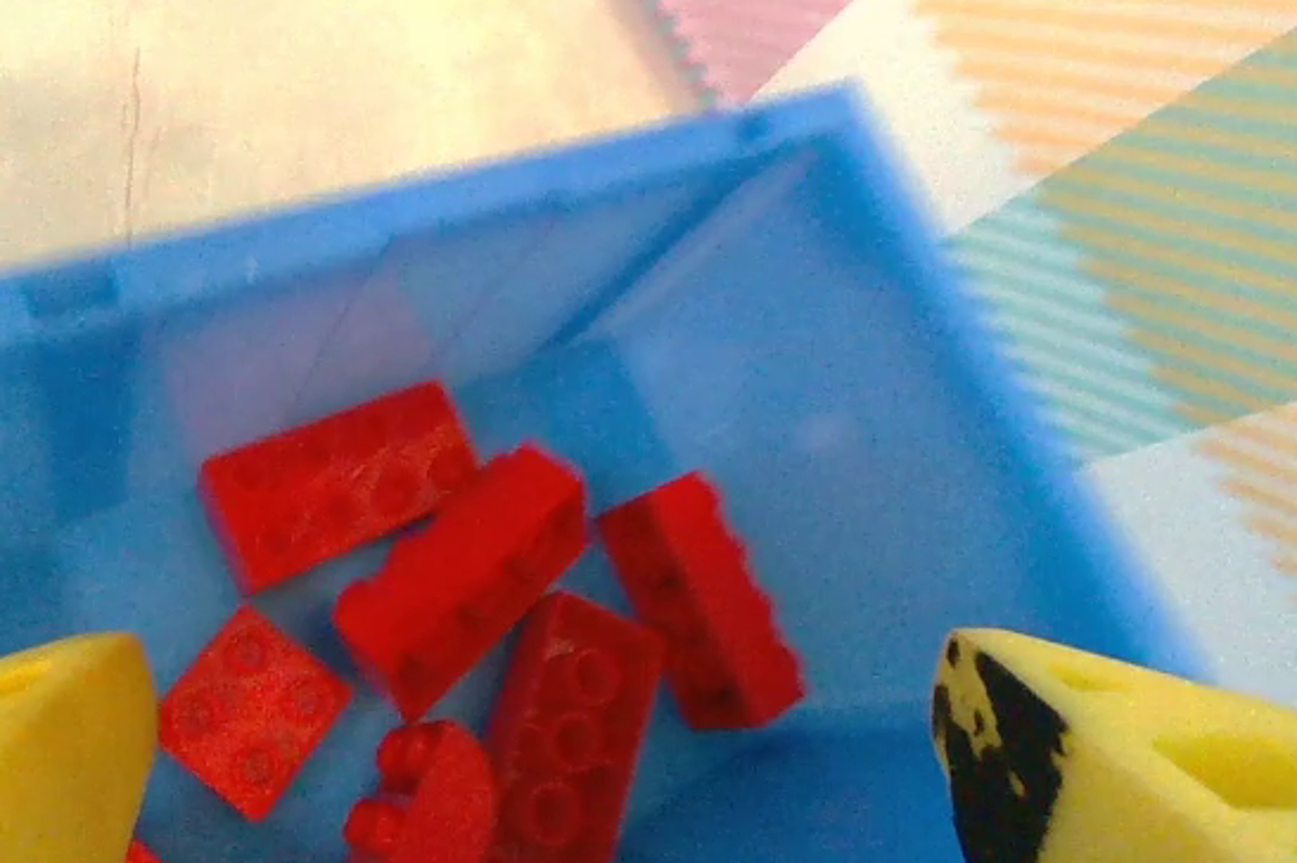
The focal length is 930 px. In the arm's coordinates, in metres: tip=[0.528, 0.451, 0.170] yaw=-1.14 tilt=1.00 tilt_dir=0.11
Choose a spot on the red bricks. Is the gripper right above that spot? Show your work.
Red bricks: at (470, 570)
Where the gripper would land: (271, 746)
Offset right in the image ≈ 0.037 m
Offset up in the image ≈ 0.037 m
Image right, in the arm's axes = (cos(yaw), sin(yaw)) = (cos(-1.14), sin(-1.14)) = (0.418, -0.909)
Image up, in the arm's axes = (-sin(yaw), cos(yaw)) = (0.909, 0.418)
Move = offset right × image right + offset up × image up = 0.037 × (0.418, -0.909) + 0.037 × (0.909, 0.418) = (0.049, -0.018) m
Goal = tip + move = (0.528, 0.451) + (0.049, -0.018) = (0.577, 0.433) m
Distance to move = √(0.049² + (-0.018)²) = 0.052 m
Lined up (within 0.02 m)? 0.052 ≥ 0.02, so no
